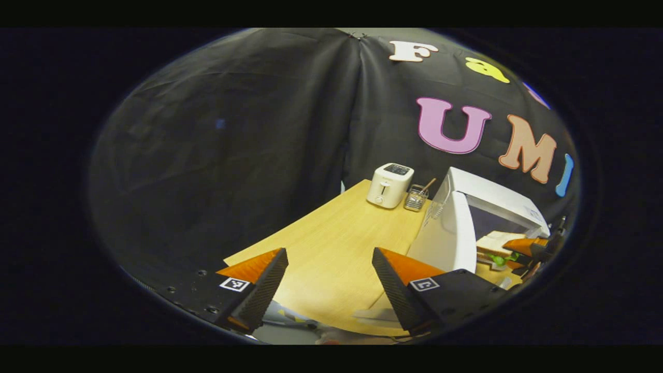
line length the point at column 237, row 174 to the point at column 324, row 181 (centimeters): 43.7
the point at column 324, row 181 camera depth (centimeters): 82.2
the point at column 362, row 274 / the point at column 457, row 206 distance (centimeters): 26.3
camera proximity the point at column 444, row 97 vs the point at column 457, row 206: point at column 457, row 206
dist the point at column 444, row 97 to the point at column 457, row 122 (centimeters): 13.3
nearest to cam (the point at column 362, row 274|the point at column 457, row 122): point at column 362, row 274
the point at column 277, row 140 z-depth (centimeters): 53.7
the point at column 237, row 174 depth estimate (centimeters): 48.3
